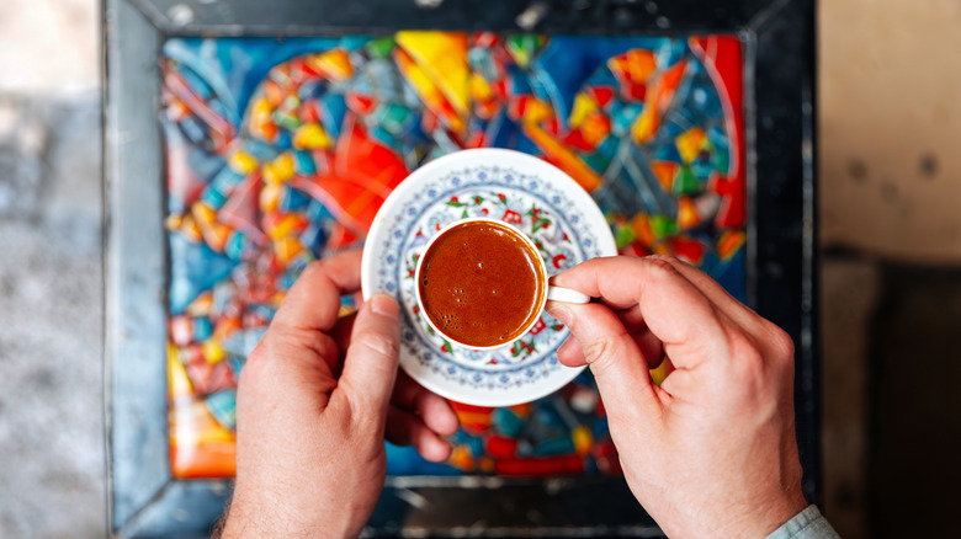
Going straight from the white saucer at (502, 201) to the white ceramic cup at (539, 270) covers 1.6 inches.
Between the white ceramic cup and the point at (768, 14), the one lying at greater depth is the point at (768, 14).
The white saucer appears at a camera distance of 14.7 inches.
Looking through the camera, the point at (606, 151) is about 16.3 inches away.
